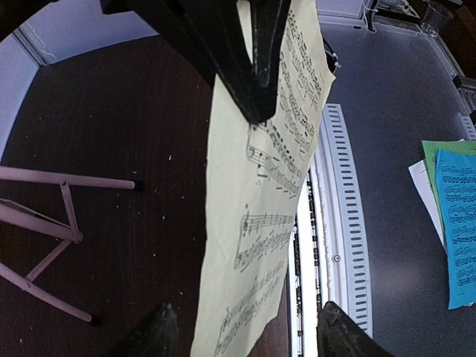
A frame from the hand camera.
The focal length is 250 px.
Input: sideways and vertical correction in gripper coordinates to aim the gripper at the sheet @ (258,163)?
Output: right by 5 mm and up by 49 mm
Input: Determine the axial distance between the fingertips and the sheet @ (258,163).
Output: about 45 mm
